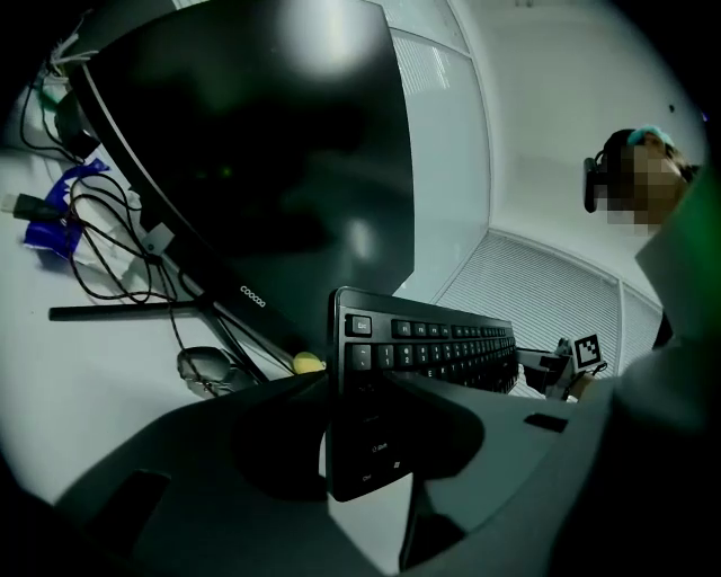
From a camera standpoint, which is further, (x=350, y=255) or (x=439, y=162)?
(x=439, y=162)

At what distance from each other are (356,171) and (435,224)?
62.8cm

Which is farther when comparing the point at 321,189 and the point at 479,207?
the point at 479,207

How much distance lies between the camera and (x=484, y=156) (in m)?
0.799

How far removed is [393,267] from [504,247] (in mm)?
1214

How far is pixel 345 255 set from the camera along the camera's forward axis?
285mm

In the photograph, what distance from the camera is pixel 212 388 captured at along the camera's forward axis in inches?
5.23

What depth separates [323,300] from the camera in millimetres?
303

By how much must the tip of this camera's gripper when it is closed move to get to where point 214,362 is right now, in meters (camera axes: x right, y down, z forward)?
(-0.171, 0.031, 0.040)

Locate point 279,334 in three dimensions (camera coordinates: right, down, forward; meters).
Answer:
(-0.197, 0.117, 0.400)

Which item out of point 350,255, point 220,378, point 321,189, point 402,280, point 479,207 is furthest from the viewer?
point 479,207

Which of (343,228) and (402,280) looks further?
(402,280)

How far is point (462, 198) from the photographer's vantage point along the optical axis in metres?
0.783

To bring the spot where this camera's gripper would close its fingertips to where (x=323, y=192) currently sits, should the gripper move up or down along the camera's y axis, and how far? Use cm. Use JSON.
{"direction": "up", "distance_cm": 17.7}

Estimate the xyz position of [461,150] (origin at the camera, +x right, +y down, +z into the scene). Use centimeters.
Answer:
(51.0, -68.1, 62.7)

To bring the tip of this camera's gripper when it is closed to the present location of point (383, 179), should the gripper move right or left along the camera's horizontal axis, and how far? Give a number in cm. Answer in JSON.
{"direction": "right", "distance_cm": 3.5}

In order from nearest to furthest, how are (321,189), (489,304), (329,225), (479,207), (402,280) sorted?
1. (321,189)
2. (329,225)
3. (402,280)
4. (489,304)
5. (479,207)

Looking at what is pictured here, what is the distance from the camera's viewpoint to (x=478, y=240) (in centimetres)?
116.5

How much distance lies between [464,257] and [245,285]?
4.228 feet

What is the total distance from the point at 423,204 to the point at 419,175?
11.5 centimetres

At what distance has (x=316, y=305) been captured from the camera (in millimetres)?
294

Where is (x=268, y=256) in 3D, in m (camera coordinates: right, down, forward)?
(-0.108, -0.038, 0.191)

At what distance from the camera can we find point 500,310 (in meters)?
0.788

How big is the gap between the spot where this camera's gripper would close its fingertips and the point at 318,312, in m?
0.213

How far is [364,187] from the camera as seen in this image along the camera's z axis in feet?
0.792

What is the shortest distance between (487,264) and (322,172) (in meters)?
1.262

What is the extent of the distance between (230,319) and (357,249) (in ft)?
0.852
